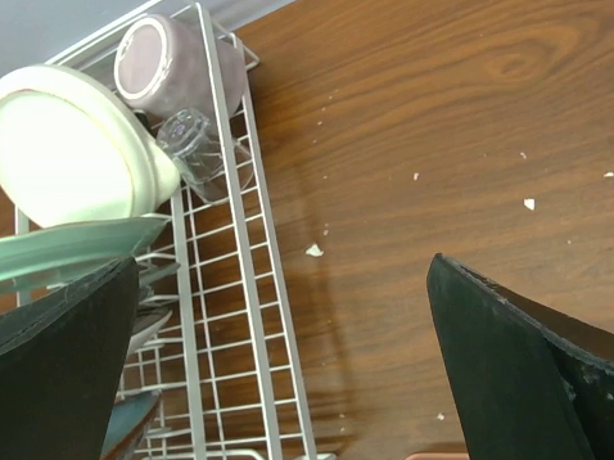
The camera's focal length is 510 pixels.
fingertips to the pale green plate at column 61, row 253, forward component along the tool axis only? Round it. Don't use digits. five inches
how far is the dish rack at column 229, row 442 away from the gripper tips
Round it. Don't use digits. fifteen inches
Camera view: the pale green plate at column 61, row 253 left or right of the gripper? left
